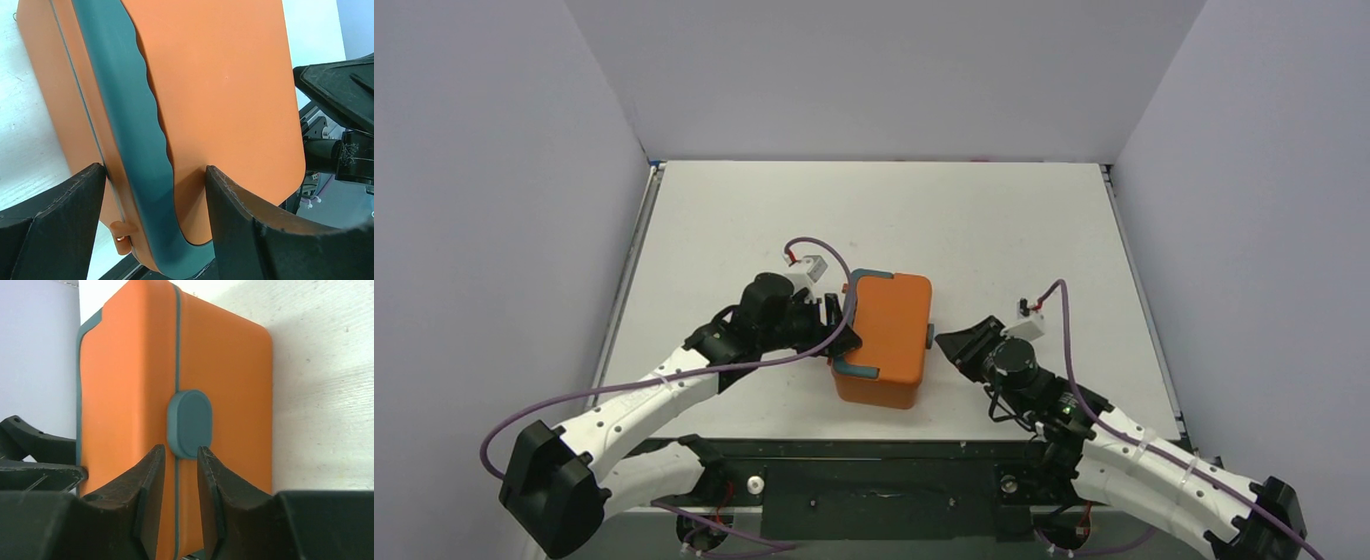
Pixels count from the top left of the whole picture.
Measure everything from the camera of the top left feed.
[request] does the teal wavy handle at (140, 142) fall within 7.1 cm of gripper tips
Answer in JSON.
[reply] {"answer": true}
